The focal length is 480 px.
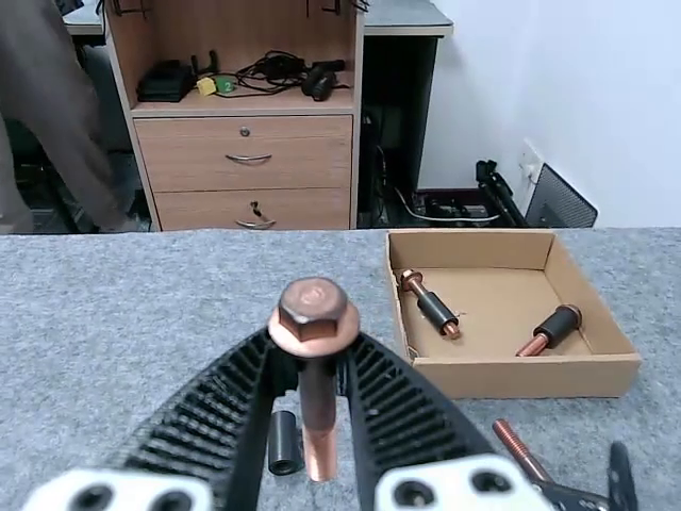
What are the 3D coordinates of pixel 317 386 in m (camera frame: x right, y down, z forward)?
(-0.002, 0.035, 0.124)

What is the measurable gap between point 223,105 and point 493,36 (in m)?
0.78

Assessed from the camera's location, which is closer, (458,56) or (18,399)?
(18,399)

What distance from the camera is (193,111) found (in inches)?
45.08

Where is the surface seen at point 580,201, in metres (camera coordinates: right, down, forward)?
(0.563, -0.106, 1.080)

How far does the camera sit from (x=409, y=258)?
44.5 cm

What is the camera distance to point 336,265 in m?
0.47

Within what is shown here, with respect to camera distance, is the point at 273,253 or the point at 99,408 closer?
the point at 99,408

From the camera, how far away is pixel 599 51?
3.298 feet

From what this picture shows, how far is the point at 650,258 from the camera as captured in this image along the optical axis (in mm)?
445

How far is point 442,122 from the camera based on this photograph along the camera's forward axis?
1.55 m

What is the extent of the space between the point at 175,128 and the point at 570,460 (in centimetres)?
108.4

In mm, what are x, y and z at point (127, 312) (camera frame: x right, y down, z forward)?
(-179, 57, 434)

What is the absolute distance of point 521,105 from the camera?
1363mm

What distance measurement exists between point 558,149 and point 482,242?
0.90 metres

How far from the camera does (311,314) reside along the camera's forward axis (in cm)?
11.3

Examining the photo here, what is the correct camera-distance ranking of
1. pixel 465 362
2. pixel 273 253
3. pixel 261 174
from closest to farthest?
pixel 465 362 → pixel 273 253 → pixel 261 174

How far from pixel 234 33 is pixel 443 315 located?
3.652 ft

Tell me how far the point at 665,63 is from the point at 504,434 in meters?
0.82

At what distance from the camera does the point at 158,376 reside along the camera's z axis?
371 millimetres

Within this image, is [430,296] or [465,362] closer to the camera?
[465,362]

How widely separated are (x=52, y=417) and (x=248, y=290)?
7.09 inches

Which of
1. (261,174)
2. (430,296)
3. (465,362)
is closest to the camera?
(465,362)
